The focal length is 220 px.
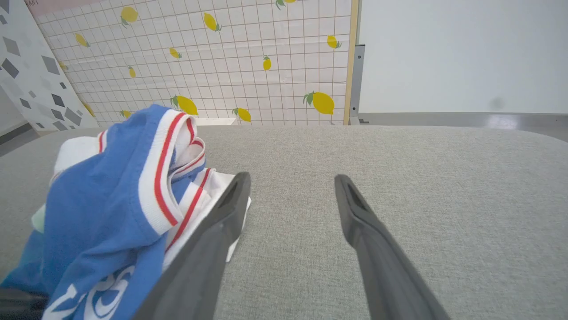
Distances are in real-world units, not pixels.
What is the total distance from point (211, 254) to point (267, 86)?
84.6cm

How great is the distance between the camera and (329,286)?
6.28 inches

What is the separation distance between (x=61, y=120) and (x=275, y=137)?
146.4cm

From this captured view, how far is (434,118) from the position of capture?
3.263ft

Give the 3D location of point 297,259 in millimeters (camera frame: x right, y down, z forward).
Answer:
(11, 82, 177)

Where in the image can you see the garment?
[115,213]

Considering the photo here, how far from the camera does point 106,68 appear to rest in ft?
3.016

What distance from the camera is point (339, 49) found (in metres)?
0.734

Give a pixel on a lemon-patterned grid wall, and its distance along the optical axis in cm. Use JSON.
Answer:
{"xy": [230, 58], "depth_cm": 81.3}

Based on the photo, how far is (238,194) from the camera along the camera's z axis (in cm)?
9.2

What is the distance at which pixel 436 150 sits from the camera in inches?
11.42

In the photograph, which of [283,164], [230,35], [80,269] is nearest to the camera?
[80,269]

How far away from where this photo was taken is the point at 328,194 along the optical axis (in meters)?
0.233

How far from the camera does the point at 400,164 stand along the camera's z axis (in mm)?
268

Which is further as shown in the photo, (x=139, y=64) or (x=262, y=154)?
(x=139, y=64)

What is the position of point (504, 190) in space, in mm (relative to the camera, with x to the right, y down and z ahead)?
(229, 33, 221)

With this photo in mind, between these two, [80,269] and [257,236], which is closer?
[80,269]

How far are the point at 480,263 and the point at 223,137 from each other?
1.137 ft

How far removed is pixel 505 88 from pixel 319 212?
3.757ft
